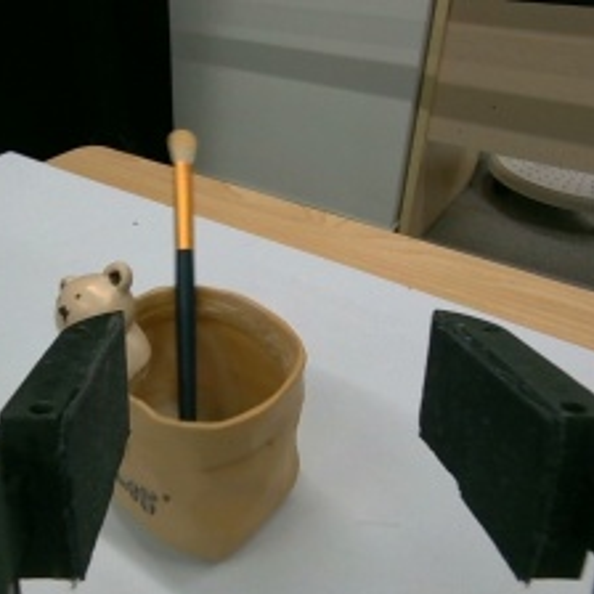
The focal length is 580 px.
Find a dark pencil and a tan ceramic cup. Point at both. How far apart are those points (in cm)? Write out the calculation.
Dark pencil: pixel (186, 298), depth ≈ 20.7 cm
Tan ceramic cup: pixel (210, 470), depth ≈ 18.3 cm
Offset across the image ≈ 5.6 cm
Depth offset = 20.7 − 18.3 = 2.4 cm
Straight-line distance = √(offset across the image² + depth offset²) = √(5.6² + 2.4²) = 6.1 cm
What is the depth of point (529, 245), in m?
1.547
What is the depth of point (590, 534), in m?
0.071
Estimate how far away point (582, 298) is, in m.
0.381
